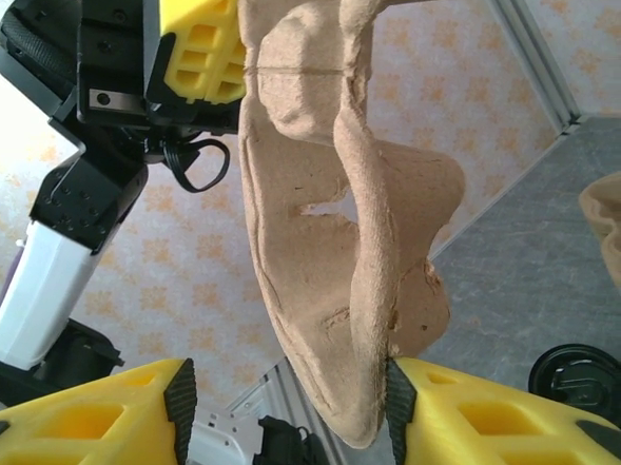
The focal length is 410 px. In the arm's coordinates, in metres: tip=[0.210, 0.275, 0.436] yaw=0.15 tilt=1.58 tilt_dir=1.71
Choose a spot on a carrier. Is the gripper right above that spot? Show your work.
Carrier: pixel (315, 235)
Where the gripper would land: (355, 437)
Error right in the picture ≈ 0.008 m (measured in the arm's xy plane; from this camera angle, the point appears left of the landing spot)
Error up in the picture ≈ 0.072 m
Picture right, in the arm's axes = (cos(yaw), sin(yaw)) = (cos(0.15), sin(0.15)) = (0.989, 0.149)
Picture up, in the arm's axes = (-sin(yaw), cos(yaw)) = (-0.149, 0.989)
Move = error right × picture right + error up × picture up = 0.008 × (0.989, 0.149) + 0.072 × (-0.149, 0.989) = (-0.003, 0.072) m
Goal = tip + move = (0.210, 0.275) + (-0.003, 0.072) = (0.207, 0.347) m
Distance to move = √((-0.003)² + 0.072²) = 0.072 m
Lined up (within 0.02 m)? 0.072 ≥ 0.02, so no
